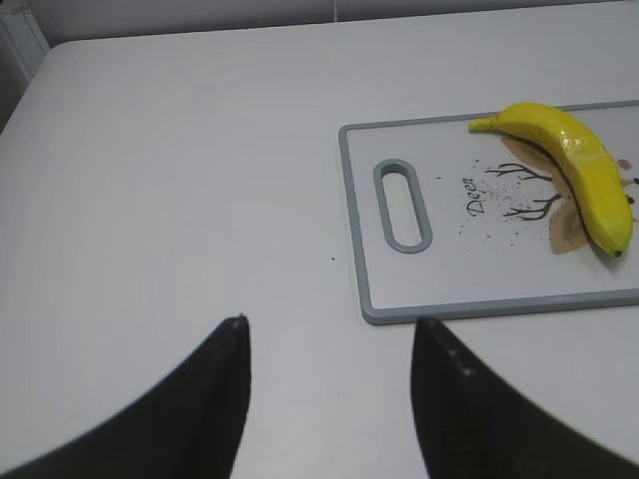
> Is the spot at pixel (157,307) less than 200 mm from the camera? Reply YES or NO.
NO.
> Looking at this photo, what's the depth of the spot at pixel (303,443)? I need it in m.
Roughly 0.320 m.
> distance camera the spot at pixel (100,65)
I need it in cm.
Roughly 61.5 cm.
